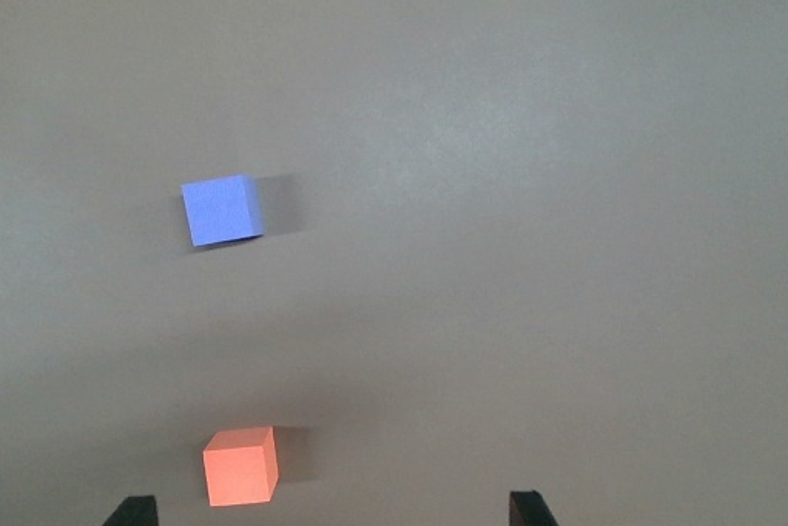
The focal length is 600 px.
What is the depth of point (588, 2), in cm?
60.5
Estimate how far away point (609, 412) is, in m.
0.662
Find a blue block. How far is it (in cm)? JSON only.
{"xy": [221, 205], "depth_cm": 57.4}
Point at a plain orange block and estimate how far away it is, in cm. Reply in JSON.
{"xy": [238, 457], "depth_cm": 60.5}
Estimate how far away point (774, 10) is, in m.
0.605
